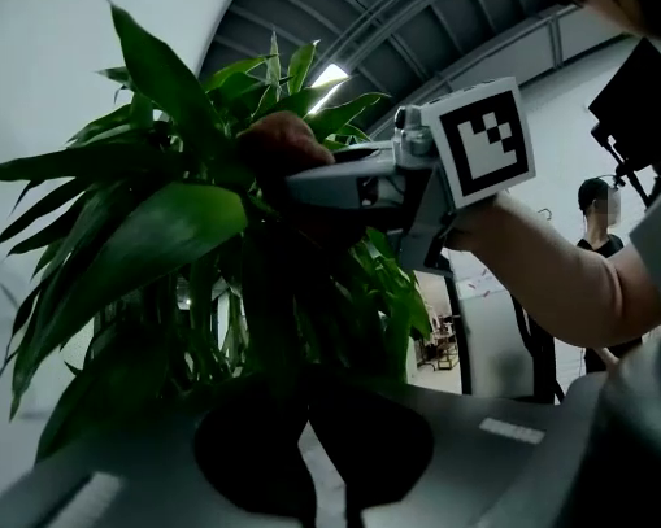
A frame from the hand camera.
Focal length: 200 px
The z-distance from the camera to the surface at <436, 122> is 0.087 metres.
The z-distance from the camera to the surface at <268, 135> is 0.131 metres.
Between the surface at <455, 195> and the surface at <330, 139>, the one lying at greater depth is the surface at <330, 139>.
